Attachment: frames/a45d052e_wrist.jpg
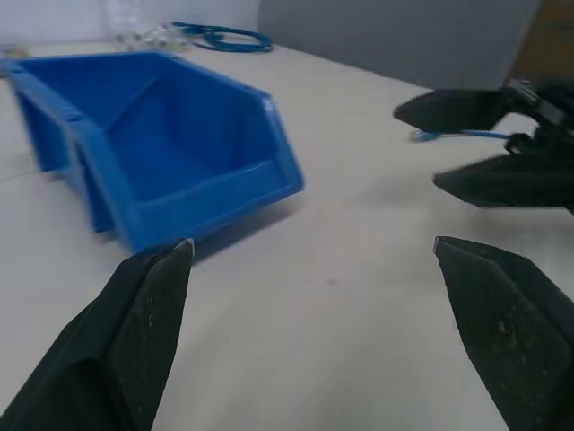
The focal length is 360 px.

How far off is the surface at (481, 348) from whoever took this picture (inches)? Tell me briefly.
Depth: 3.1 inches.
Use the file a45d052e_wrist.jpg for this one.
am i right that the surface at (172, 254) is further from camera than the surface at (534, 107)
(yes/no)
no
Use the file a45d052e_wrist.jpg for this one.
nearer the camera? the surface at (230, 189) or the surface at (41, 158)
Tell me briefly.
The surface at (230, 189) is nearer.
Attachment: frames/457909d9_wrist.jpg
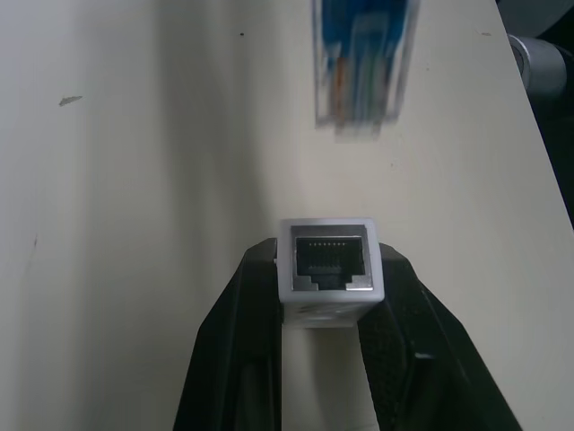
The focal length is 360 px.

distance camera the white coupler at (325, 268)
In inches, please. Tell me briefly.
Approximately 2.9 inches.
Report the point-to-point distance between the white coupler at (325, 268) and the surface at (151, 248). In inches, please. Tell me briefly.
Best guess: 2.3 inches.
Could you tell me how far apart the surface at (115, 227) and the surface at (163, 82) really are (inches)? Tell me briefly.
About 2.3 inches.
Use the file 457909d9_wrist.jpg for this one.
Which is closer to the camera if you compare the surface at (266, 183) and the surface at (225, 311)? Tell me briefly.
The surface at (225, 311) is the nearer one.
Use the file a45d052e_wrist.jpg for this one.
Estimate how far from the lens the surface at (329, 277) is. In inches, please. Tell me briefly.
Somewhere near 8.1 inches.
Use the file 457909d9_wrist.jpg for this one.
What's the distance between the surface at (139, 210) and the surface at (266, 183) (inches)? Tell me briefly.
The distance is about 1.6 inches.
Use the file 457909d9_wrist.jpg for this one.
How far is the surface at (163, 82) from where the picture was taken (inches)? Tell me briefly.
The surface at (163, 82) sits about 5.1 inches away.
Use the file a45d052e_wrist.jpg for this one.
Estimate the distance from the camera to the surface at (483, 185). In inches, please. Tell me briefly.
It's roughly 7.4 inches from the lens.
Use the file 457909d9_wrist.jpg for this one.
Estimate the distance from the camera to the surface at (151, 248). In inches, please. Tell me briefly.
Its depth is about 4.1 inches.
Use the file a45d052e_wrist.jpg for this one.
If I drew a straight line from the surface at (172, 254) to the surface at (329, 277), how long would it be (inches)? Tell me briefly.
Just about 5.2 inches.
